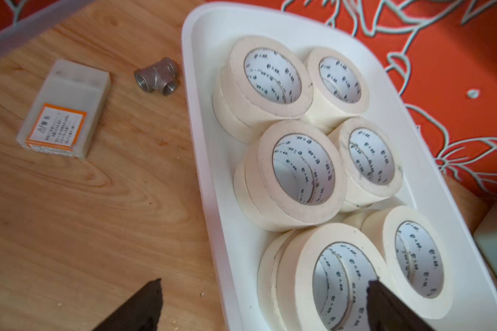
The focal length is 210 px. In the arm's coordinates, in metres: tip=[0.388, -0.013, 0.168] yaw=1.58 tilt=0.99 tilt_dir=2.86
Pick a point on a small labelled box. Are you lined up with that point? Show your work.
Small labelled box: pixel (59, 124)
Going straight down, the gripper lands at: (224, 288)
Error right in the image: about -0.155 m
Error up in the image: about 0.131 m
Image right, in the arm's axes = (cos(yaw), sin(yaw)) = (cos(1.58), sin(1.58)) = (-0.009, 1.000)
Image up, in the arm's axes = (-sin(yaw), cos(yaw)) = (-1.000, -0.009)
Move = error right * image right + error up * image up = -0.155 * (-0.009, 1.000) + 0.131 * (-1.000, -0.009) = (-0.130, -0.156) m
New position = tip + move = (0.388, -0.013) + (-0.130, -0.156) = (0.258, -0.169) m
Length of the move = sqrt((-0.130)^2 + (-0.156)^2) = 0.203 m
Lined up (within 0.02 m)? 0.203 >= 0.02, so no
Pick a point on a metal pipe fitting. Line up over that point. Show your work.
Metal pipe fitting: pixel (157, 77)
Going straight down, the gripper lands at: (224, 288)
Error right in the image: about -0.084 m
Error up in the image: about 0.215 m
Image right, in the arm's axes = (cos(yaw), sin(yaw)) = (cos(1.58), sin(1.58)) = (-0.009, 1.000)
Image up, in the arm's axes = (-sin(yaw), cos(yaw)) = (-1.000, -0.009)
Move = error right * image right + error up * image up = -0.084 * (-0.009, 1.000) + 0.215 * (-1.000, -0.009) = (-0.214, -0.086) m
New position = tip + move = (0.388, -0.013) + (-0.214, -0.086) = (0.174, -0.099) m
Length of the move = sqrt((-0.214)^2 + (-0.086)^2) = 0.231 m
Lined up before moving (within 0.02 m)? 0.231 >= 0.02, so no
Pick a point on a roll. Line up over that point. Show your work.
Roll: pixel (413, 271)
Going straight down, the gripper lands at: (224, 288)
Error right in the image: about 0.261 m
Error up in the image: about 0.015 m
Image right, in the arm's axes = (cos(yaw), sin(yaw)) = (cos(1.58), sin(1.58)) = (-0.009, 1.000)
Image up, in the arm's axes = (-sin(yaw), cos(yaw)) = (-1.000, -0.009)
Move = error right * image right + error up * image up = 0.261 * (-0.009, 1.000) + 0.015 * (-1.000, -0.009) = (-0.017, 0.261) m
New position = tip + move = (0.388, -0.013) + (-0.017, 0.261) = (0.371, 0.248) m
Length of the move = sqrt((-0.017)^2 + 0.261^2) = 0.262 m
Lined up before moving (within 0.02 m)? 0.262 >= 0.02, so no
